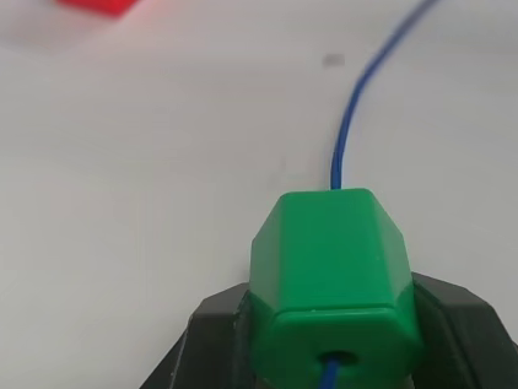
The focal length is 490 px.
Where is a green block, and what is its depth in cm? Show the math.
Location: (330, 274)
Opposite edges: (252, 299), (413, 293)
Apparent size = √((413 - 252)² + (299 - 293)²) = 161 px
Real size ≈ 2.8 cm
Depth = focal length · real size / apparent size = 490 · 2.8 / 161 = 8.5 cm
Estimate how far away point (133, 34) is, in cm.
17.3
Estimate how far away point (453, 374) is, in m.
0.068
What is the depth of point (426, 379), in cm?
7.9
